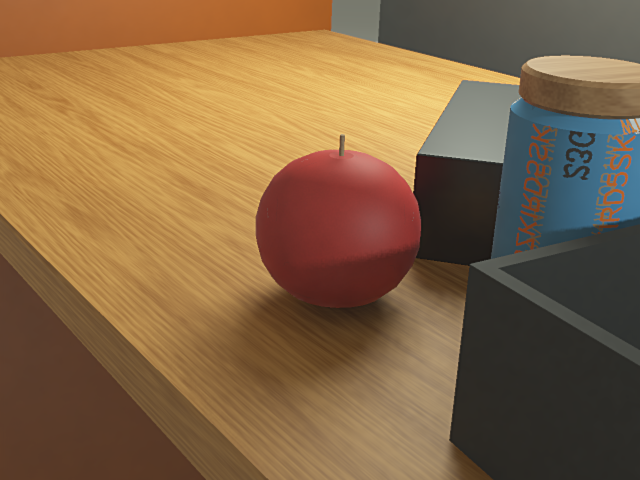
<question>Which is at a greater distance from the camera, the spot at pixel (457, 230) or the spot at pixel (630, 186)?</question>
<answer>the spot at pixel (457, 230)</answer>
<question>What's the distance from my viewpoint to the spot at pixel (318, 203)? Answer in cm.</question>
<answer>around 37.2 centimetres</answer>
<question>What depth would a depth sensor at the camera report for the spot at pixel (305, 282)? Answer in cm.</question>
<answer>around 38.3 centimetres</answer>
